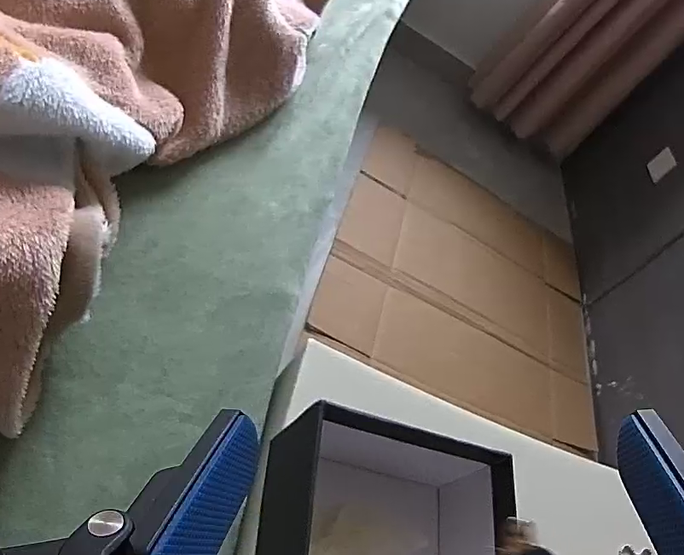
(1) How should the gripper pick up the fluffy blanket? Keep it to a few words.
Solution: Pinch a loose fold and lift gently.
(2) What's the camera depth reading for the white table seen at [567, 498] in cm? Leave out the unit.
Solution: 31.3
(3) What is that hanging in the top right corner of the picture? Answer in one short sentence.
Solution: It is a pinkish curtain.
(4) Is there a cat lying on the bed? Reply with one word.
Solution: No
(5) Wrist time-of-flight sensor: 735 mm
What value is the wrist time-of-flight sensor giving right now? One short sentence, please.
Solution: The wrist time-of-flight sensor reads 735 mm.
